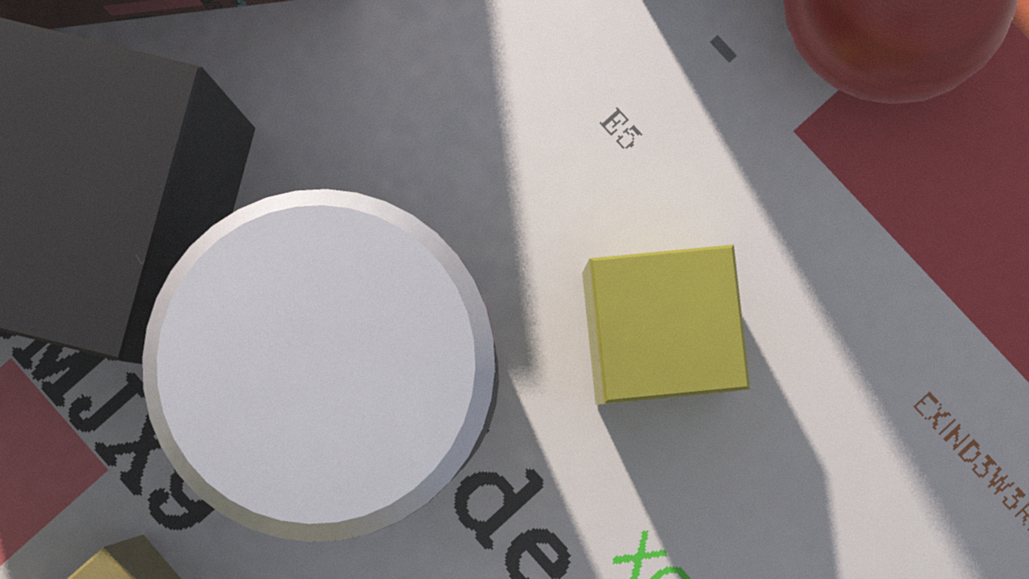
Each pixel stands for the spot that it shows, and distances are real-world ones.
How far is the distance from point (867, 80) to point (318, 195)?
0.521ft

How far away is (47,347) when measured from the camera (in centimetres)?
39.2

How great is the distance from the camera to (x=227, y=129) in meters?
0.367

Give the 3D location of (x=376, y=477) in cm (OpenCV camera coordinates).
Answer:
(-2.8, 3.9, 28.0)

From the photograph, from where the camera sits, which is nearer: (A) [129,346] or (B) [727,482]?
(A) [129,346]

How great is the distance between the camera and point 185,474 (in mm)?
282

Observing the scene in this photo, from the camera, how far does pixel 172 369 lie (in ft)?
0.924

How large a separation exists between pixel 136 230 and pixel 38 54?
0.049 meters

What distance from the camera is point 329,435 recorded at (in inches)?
11.04

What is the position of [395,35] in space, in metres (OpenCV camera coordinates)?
(-0.035, -0.075, 0.401)

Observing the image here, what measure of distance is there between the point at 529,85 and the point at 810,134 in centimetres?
8.4

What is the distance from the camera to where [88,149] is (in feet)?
1.067

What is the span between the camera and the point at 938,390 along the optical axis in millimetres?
392

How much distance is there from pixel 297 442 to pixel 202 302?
0.035m

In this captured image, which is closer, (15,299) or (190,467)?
(190,467)

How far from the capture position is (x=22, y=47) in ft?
1.075

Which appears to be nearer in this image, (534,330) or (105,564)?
(105,564)
